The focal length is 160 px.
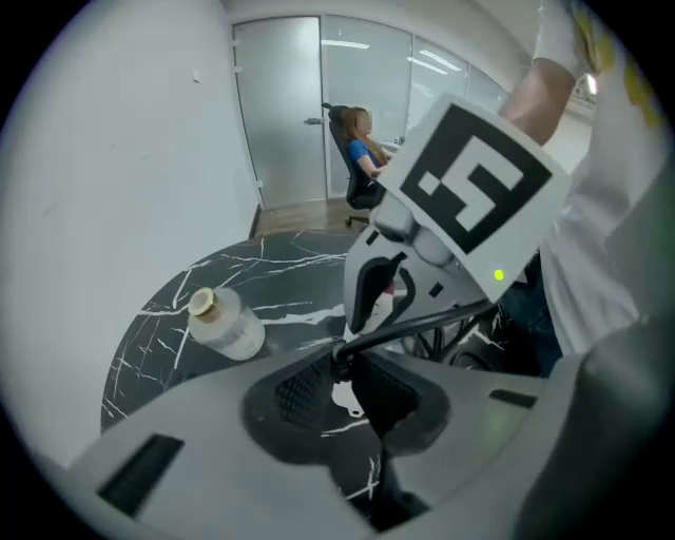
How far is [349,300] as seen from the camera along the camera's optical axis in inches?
6.07

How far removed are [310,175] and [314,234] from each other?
1812 millimetres

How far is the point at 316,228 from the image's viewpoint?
1578 mm

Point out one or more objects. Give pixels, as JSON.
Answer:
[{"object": "black plug", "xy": [342, 357]}]

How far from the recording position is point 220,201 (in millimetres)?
860

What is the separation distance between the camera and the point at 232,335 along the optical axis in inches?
5.19

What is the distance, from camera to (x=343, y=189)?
201.9 centimetres

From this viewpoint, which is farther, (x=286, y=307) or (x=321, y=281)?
(x=321, y=281)

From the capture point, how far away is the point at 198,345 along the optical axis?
6.88 inches

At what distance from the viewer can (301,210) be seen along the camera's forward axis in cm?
184.4

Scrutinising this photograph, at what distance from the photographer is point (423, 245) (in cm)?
9.0

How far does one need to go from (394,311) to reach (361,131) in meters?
1.229

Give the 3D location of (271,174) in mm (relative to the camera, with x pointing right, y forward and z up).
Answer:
(-764, 1617, 1126)

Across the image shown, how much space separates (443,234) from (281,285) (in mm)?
238

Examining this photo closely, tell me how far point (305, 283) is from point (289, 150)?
74.98 inches

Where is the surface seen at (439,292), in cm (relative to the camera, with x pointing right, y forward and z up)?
(7.1, 10.0, -1.5)

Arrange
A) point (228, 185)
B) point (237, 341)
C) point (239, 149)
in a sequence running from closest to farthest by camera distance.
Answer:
point (237, 341), point (228, 185), point (239, 149)

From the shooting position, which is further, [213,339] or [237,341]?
[237,341]
